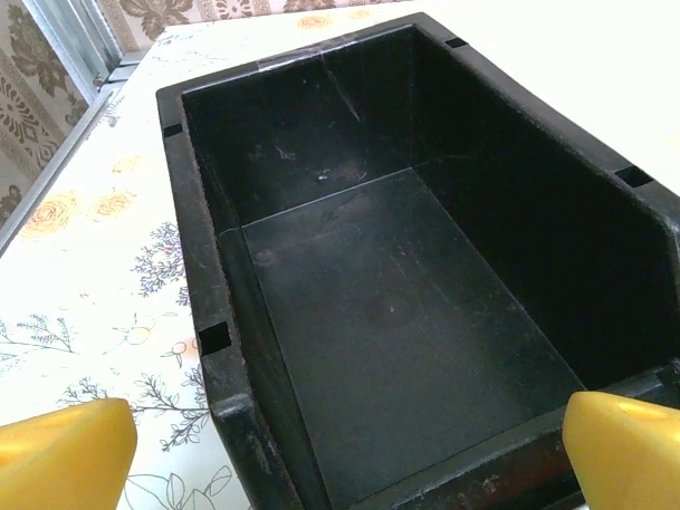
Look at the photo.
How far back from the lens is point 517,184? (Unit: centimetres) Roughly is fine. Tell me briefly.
The distance between the lens and point 517,184 is 16 cm.
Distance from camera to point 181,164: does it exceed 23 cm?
no
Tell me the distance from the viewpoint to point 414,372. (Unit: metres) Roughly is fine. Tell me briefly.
Measured from the camera, point 414,372 is 0.17 m away.
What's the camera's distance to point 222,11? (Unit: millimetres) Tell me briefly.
From the viewpoint of this photo, point 222,11 is 407 mm away.
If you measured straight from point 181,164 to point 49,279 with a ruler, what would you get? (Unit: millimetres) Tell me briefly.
Point 181,164 and point 49,279 sit about 136 mm from each other.
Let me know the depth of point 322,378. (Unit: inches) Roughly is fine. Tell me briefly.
Point 322,378 lies at roughly 7 in from the camera.
